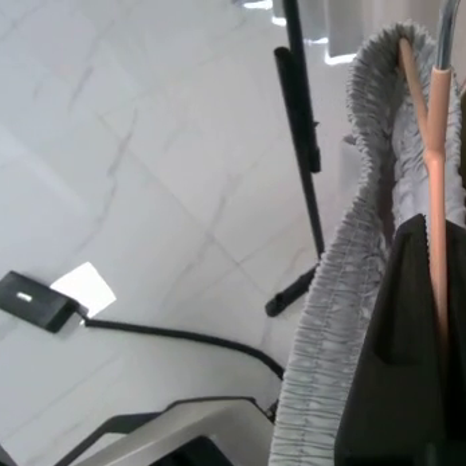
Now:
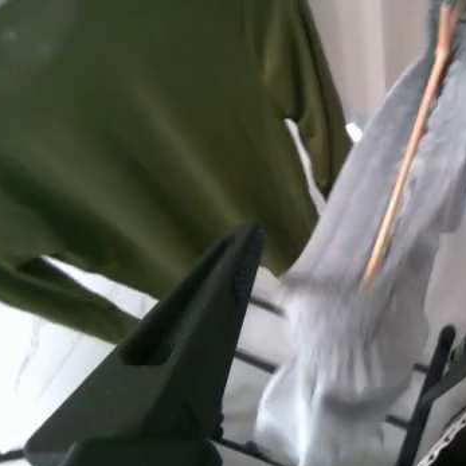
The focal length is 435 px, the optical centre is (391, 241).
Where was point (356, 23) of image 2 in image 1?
out of view
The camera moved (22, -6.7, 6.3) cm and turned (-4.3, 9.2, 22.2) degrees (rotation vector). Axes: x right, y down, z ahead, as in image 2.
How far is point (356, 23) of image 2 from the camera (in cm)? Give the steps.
Match in image 1: out of view, so can't triangulate
Depth ≈ 103.8 cm
